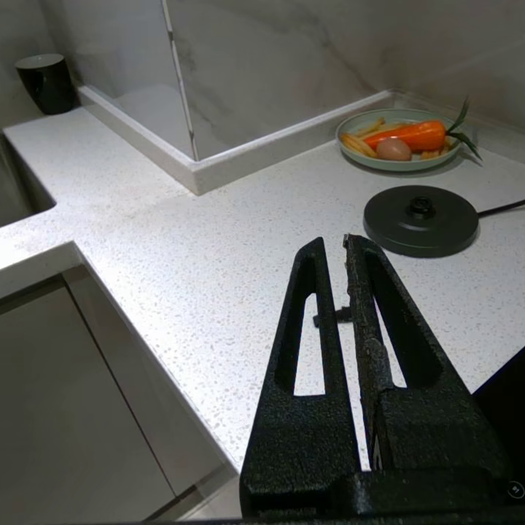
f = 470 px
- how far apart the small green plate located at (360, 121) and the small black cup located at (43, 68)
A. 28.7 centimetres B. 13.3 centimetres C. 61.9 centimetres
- C
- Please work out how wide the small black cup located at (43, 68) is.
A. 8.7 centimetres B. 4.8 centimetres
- A
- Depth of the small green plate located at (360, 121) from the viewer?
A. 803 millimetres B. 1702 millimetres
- A
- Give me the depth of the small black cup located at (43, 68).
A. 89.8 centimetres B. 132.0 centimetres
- A
